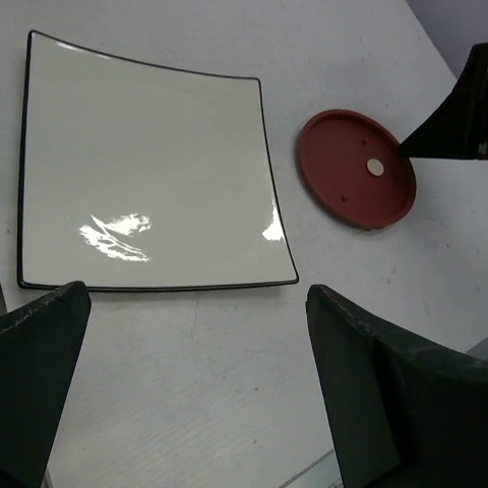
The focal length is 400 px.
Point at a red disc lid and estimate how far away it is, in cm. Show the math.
Location: (356, 175)
Edge pixels: (308, 121), (402, 216)
Size in pixels = √((402 - 308)² + (216 - 121)²) = 134 px
Real size ≈ 14.3 cm
Depth = focal length × real size / size in pixels = 400 × 14.3 / 134 = 42.7 cm
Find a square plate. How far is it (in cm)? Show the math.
Location: (148, 195)
Edge pixels: (21, 160), (270, 166)
Size in pixels = √((270 - 21)² + (166 - 160)²) = 249 px
Real size ≈ 21.3 cm
Depth = focal length × real size / size in pixels = 400 × 21.3 / 249 = 34.2 cm
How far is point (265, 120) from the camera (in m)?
0.421
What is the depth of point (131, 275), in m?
0.289
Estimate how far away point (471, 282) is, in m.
0.452
